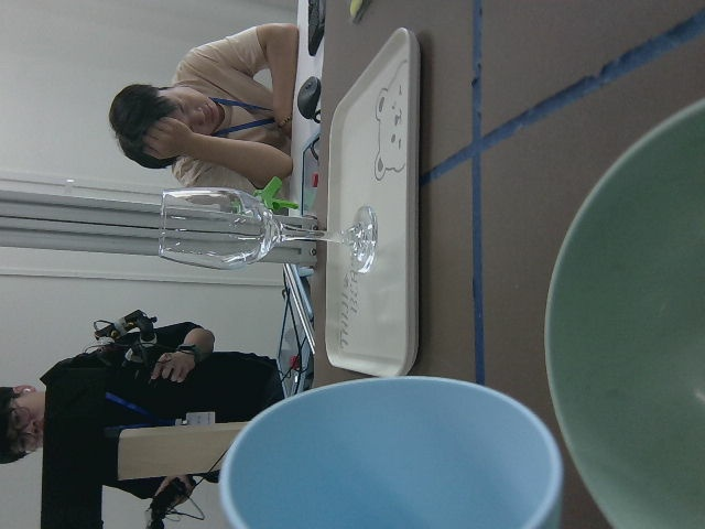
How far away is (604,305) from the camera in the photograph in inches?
6.99

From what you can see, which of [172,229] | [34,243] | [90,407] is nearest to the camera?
[172,229]

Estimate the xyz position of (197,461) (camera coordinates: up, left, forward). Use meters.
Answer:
(-0.453, 0.363, 1.197)

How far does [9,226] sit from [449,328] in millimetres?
514

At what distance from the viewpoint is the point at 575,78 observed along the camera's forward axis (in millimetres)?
257

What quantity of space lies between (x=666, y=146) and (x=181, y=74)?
1.566m

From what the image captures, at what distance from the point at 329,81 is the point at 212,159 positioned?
27.76 inches

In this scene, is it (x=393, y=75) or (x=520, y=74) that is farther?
(x=393, y=75)

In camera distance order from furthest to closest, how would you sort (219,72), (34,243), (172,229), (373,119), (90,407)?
1. (219,72)
2. (90,407)
3. (34,243)
4. (373,119)
5. (172,229)

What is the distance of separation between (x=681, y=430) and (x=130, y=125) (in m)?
1.312

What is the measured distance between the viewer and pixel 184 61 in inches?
59.15

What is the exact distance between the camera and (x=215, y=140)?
132.1cm

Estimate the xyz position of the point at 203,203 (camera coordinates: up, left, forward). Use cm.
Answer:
(5.7, 13.3, 45.4)

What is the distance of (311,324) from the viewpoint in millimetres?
995

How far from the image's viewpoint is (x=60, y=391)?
3.679 ft

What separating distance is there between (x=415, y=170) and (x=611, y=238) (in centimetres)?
25.1

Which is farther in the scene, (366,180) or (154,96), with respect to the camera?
(154,96)

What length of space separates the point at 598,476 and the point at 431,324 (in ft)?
0.755

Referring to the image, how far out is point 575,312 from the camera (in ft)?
0.585

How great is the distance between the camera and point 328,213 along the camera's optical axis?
0.623 meters

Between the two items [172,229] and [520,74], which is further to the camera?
[172,229]

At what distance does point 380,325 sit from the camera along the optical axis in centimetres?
47.6

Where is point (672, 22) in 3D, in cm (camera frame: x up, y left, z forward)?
(10.0, -13.0, 20.7)
